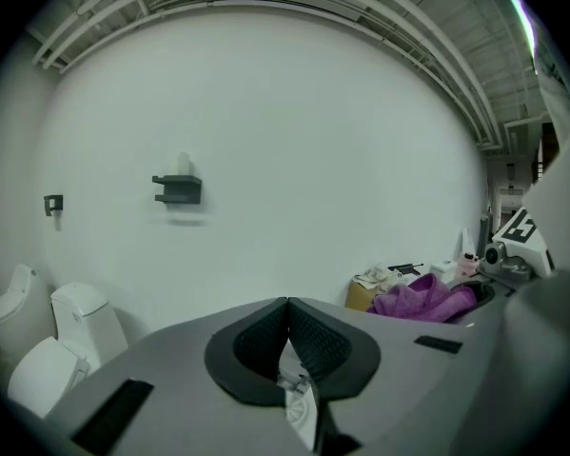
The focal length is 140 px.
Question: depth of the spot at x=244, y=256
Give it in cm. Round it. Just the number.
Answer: 58

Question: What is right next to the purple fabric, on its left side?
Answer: A cardboard box

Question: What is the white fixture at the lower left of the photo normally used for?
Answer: Going to the bathroom

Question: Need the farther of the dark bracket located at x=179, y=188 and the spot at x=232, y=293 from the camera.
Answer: spot at x=232, y=293

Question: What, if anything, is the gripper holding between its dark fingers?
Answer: The gripper doesn't appear to be holding anything.

